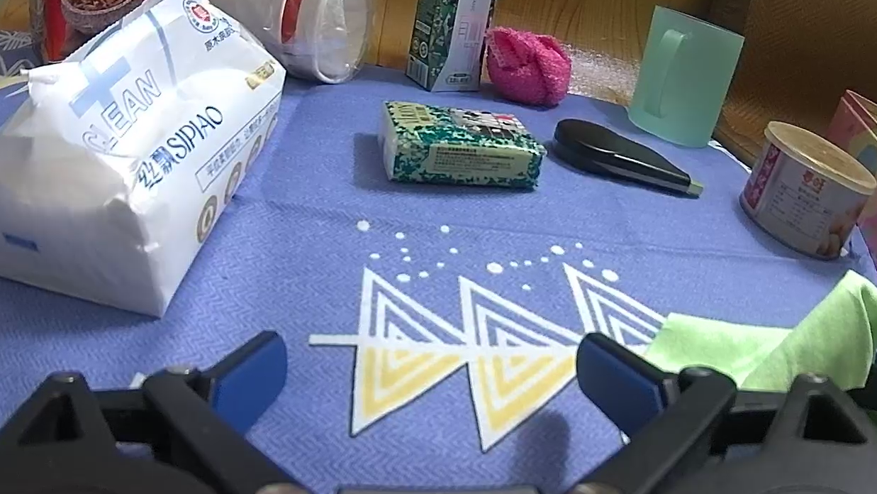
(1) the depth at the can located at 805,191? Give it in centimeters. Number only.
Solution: 25.7
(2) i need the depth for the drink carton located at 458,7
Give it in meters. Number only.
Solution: 0.357
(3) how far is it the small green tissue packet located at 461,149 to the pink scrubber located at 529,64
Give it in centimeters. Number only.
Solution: 16.2
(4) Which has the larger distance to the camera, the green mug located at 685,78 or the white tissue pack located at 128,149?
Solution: green mug
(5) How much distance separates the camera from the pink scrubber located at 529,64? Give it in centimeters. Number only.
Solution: 37.6
